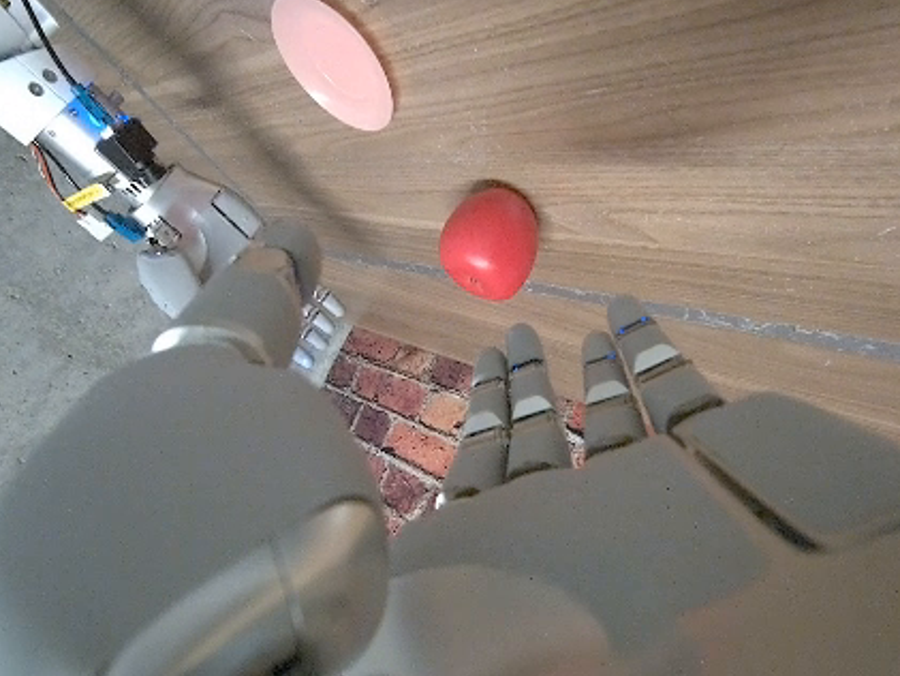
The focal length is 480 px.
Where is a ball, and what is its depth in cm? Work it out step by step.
Position in the image: (490, 240)
Opposite edges: (447, 221), (536, 259)
Size in pixels = √((536 − 447)² + (259 − 221)²) = 97 px
Actual size ≈ 7.1 cm
Depth = focal length × actual size ÷ size in pixels = 480 × 7.1 ÷ 97 = 35.1 cm
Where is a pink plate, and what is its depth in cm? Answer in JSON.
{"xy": [332, 58], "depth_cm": 33.6}
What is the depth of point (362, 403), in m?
0.93
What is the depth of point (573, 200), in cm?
33.9
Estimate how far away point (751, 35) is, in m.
0.20
